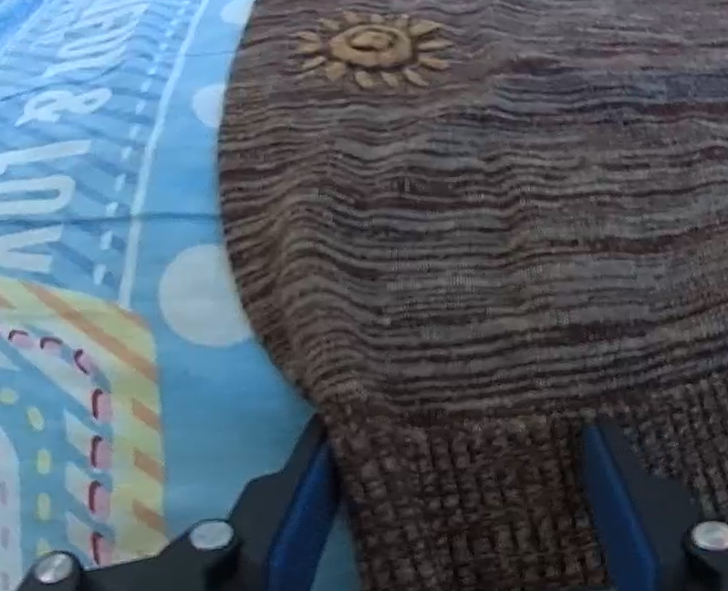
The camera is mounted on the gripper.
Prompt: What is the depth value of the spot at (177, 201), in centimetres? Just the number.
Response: 15.4

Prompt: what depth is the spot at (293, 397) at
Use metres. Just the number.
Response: 0.124

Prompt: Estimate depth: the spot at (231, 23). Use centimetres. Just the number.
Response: 20.9

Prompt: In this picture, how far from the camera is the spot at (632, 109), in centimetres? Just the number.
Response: 15.5

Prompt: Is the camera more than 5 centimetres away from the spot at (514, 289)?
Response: Yes

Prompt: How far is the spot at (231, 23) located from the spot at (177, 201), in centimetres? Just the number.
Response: 10.2

